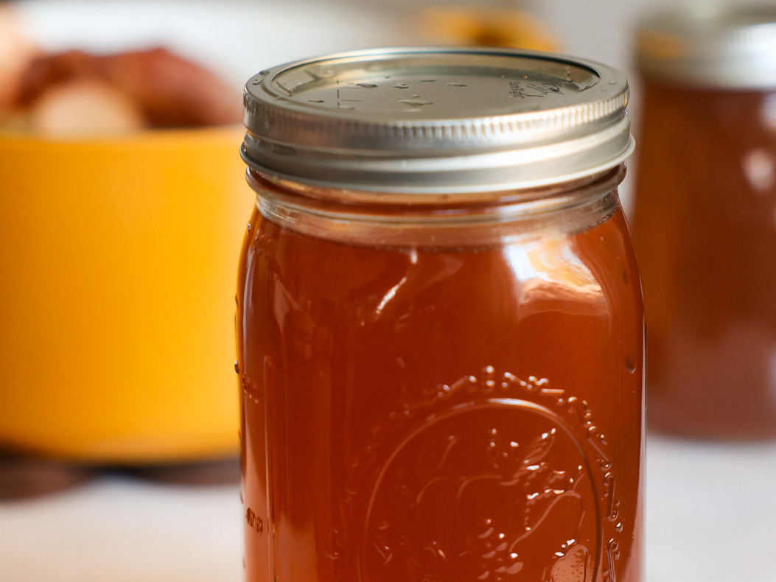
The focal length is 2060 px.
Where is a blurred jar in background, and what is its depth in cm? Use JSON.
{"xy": [743, 216], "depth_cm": 71.0}
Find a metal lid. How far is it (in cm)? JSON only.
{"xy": [437, 121], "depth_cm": 45.1}
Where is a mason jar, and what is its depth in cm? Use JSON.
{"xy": [442, 435], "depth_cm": 47.2}
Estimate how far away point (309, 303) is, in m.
0.473
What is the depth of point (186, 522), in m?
0.672
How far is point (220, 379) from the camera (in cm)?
67.1
